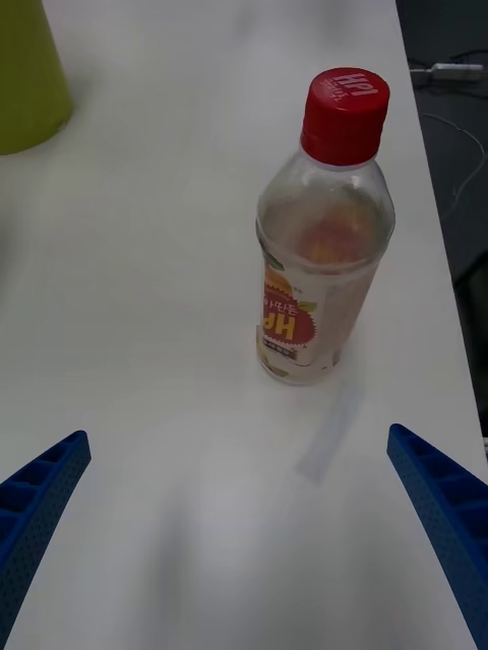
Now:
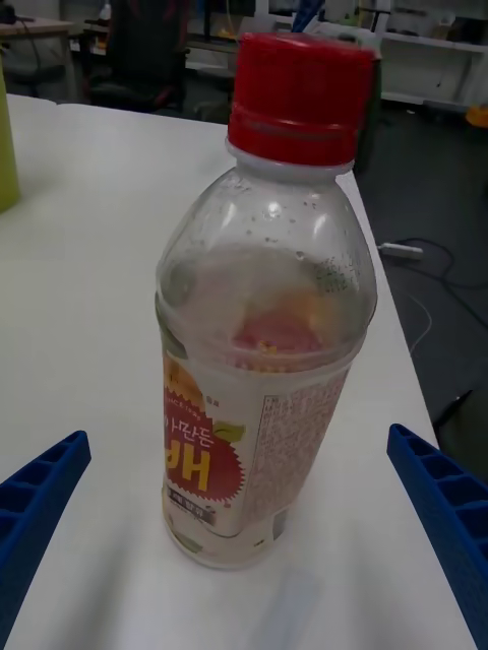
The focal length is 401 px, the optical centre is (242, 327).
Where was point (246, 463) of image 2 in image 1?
[317, 323]
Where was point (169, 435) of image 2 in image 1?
[267, 309]
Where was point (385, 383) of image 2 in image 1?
[417, 249]
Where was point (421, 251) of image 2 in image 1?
[481, 68]
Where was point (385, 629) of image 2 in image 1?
[406, 412]
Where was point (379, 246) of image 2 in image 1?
[430, 70]
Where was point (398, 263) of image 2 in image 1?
[450, 89]
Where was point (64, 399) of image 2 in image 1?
[171, 287]
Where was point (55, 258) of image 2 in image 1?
[125, 166]
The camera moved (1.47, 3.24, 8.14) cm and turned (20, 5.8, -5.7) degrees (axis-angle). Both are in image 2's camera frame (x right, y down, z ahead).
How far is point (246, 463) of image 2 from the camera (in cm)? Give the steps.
Match in image 1: (317, 323)
Lens distortion: small
Corrected for the turn = (317, 323) rotated by (-20, -5.8, 5.7) degrees = (271, 473)
Parallax in x = 271 − 246 = 25 px
Pixels from centre = 271 − 242 = 29 px
Depth = (focal length × move right − pixels from centre × move ahead) ÷ parallax = (401 × 1.47 − 29 × 8.14) ÷ 25 = (589.47 − 236.06) ÷ 25 = 353.41 ÷ 25 = 14.1 cm
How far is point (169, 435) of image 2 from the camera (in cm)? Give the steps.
Match in image 1: (267, 309)
Lens distortion: small
Corrected for the turn = (267, 309) rotated by (-20, -5.8, 5.7) degrees = (221, 453)
Parallax in x = 221 − 169 = 52 px
Pixels from centre = 221 − 242 = -21 px
Depth = (focal length × move right − pixels from centre × move ahead) ÷ parallax = (401 × 1.47 − (-21) × 8.14) ÷ 52 = (589.47 − (-170.94)) ÷ 52 = 760.41 ÷ 52 = 14.6 cm
